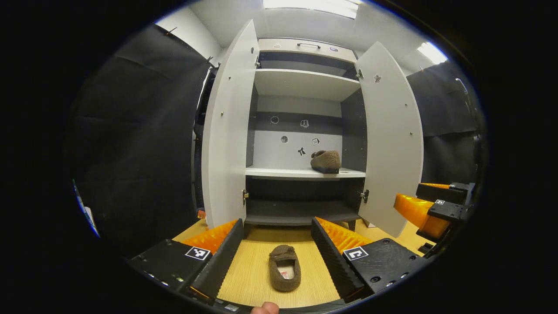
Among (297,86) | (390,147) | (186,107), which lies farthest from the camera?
(186,107)

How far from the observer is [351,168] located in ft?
2.03

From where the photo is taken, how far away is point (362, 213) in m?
0.47

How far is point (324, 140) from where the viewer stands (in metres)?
0.71

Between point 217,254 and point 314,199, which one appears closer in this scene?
point 217,254

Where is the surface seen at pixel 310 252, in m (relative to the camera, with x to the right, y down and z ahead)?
(0.120, 0.389, 0.394)

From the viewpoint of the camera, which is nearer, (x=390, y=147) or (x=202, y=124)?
(x=390, y=147)

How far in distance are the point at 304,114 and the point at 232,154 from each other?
51.4 centimetres

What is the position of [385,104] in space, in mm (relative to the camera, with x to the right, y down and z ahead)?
(388, -227, 351)

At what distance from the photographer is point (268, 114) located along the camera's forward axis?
70.7 centimetres

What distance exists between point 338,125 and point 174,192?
115.6cm

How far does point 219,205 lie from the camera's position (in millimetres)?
261

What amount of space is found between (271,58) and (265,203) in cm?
84.4

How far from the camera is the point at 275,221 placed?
0.48 meters

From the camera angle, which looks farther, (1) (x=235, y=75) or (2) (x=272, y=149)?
(2) (x=272, y=149)

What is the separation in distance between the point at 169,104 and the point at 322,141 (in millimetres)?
1019

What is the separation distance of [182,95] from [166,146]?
1.495 feet

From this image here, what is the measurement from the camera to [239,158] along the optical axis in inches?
16.34

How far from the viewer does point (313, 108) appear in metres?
0.70

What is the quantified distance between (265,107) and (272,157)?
1.021 ft

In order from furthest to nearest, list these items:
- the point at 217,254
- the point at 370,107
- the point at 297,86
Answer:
the point at 297,86
the point at 370,107
the point at 217,254

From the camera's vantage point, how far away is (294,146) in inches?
28.23

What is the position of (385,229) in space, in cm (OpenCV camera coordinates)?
(37.1, 27.5, 31.3)
